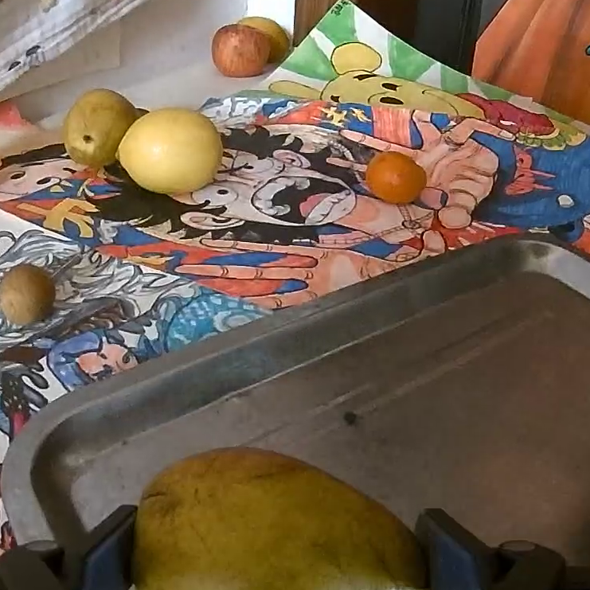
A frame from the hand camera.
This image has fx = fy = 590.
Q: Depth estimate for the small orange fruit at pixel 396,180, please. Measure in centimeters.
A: 34.5
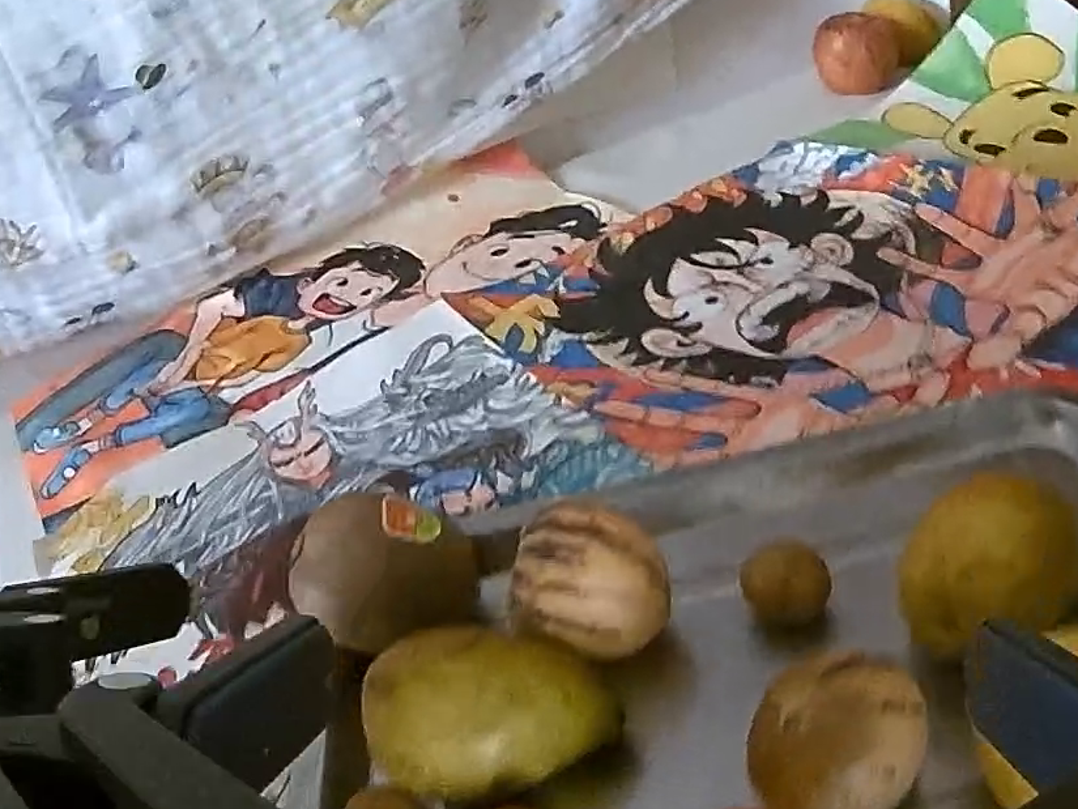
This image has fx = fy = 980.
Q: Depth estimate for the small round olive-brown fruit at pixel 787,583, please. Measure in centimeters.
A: 30.4
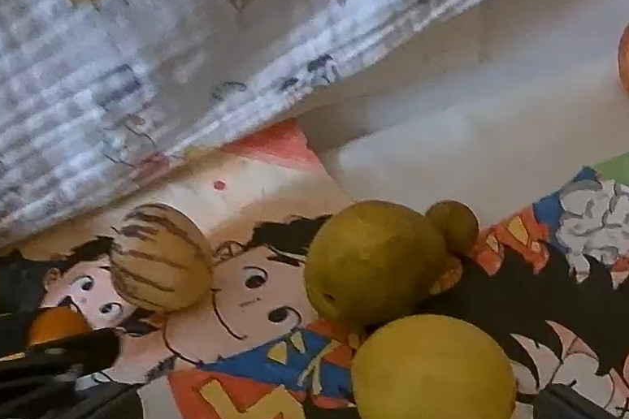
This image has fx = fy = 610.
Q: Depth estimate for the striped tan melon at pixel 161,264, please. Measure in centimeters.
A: 27.6
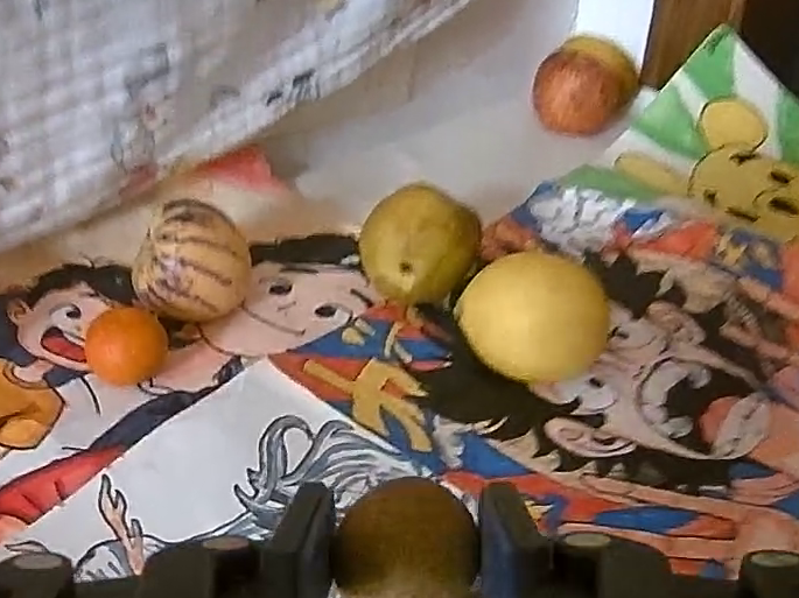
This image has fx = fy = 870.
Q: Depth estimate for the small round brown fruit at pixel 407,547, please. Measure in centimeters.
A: 13.9
